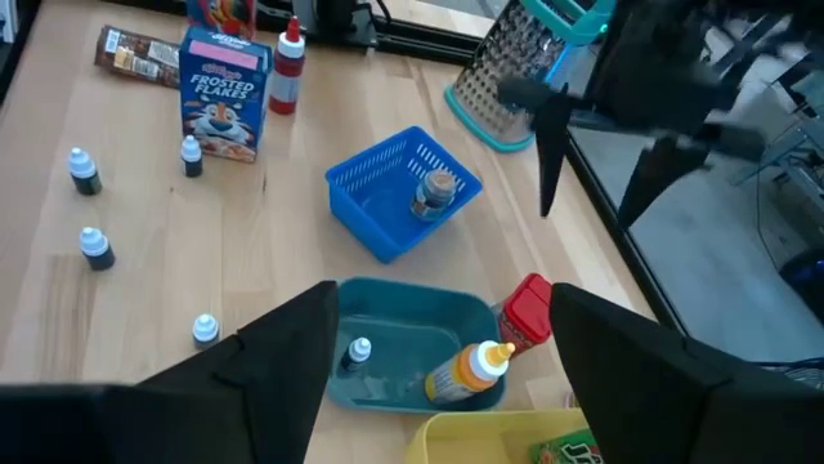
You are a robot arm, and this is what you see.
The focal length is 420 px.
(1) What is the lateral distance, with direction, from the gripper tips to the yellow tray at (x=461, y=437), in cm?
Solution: 3.4 cm right
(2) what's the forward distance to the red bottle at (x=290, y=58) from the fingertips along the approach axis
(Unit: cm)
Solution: around 40.2 cm
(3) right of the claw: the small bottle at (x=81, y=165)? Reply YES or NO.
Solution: NO
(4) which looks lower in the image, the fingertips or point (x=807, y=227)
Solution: the fingertips
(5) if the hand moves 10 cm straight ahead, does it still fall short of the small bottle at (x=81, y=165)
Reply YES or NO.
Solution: YES
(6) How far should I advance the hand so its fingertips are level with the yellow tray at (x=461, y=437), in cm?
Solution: around 18.6 cm
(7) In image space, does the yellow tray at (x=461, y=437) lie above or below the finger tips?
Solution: below
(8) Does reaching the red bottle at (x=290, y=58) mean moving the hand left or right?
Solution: left
